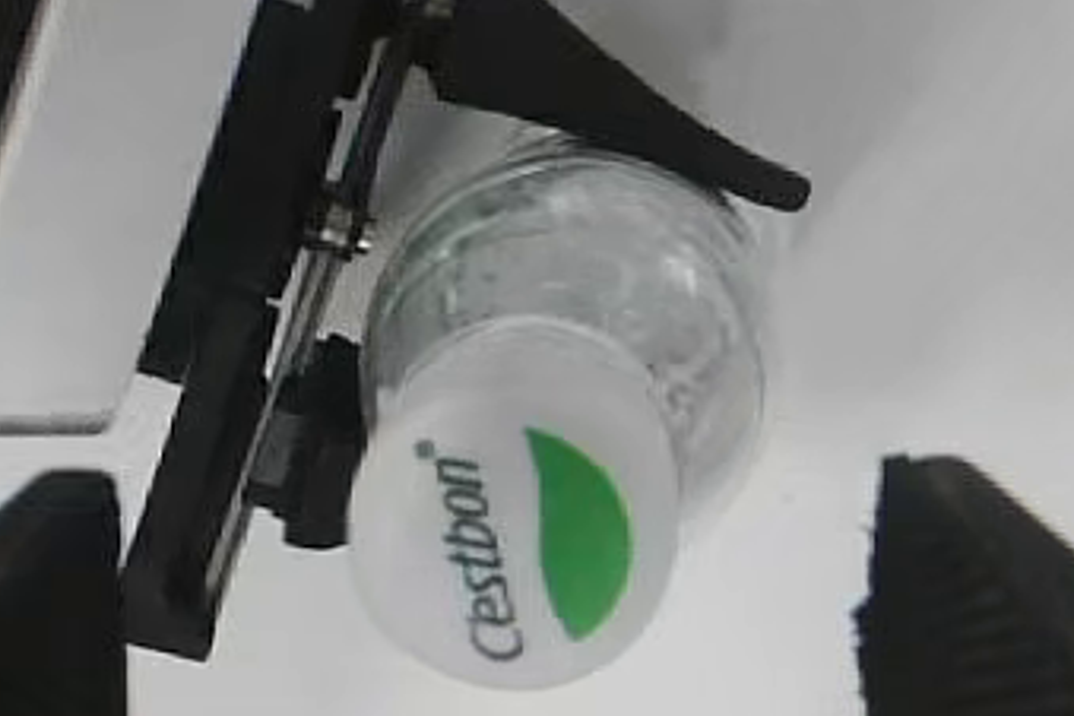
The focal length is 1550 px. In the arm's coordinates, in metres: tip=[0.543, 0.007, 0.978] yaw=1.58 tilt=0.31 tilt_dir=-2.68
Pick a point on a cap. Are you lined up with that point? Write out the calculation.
Cap: pixel (517, 505)
Spot straight below the gripper: (532, 479)
Error right in the image ≈ -0.001 m
Error up in the image ≈ -0.003 m
Image right, in the arm's axes = (cos(yaw), sin(yaw)) = (cos(1.58), sin(1.58)) = (-0.009, 1.000)
Image up, in the arm's axes = (-sin(yaw), cos(yaw)) = (-1.000, -0.009)
Move = error right × image right + error up × image up = -0.001 × (-0.009, 1.000) + (-0.003) × (-1.000, -0.009) = (0.003, -0.001) m
New position = tip + move = (0.543, 0.007) + (0.003, -0.001) = (0.546, 0.006) m
Length of the move = √(0.003² + (-0.001)²) = 0.003 m
Lined up (within 0.02 m)? 0.003 < 0.02, so yes
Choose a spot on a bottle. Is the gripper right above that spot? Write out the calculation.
Bottle: pixel (559, 369)
Spot straight below the gripper: (532, 479)
Error right in the image ≈ 0.002 m
Error up in the image ≈ 0.009 m
Image right, in the arm's axes = (cos(yaw), sin(yaw)) = (cos(1.58), sin(1.58)) = (-0.009, 1.000)
Image up, in the arm's axes = (-sin(yaw), cos(yaw)) = (-1.000, -0.009)
Move = error right × image right + error up × image up = 0.002 × (-0.009, 1.000) + 0.009 × (-1.000, -0.009) = (-0.009, 0.002) m
New position = tip + move = (0.543, 0.007) + (-0.009, 0.002) = (0.534, 0.009) m
Length of the move = √((-0.009)² + 0.002²) = 0.009 m
Lined up (within 0.02 m)? 0.009 < 0.02, so yes
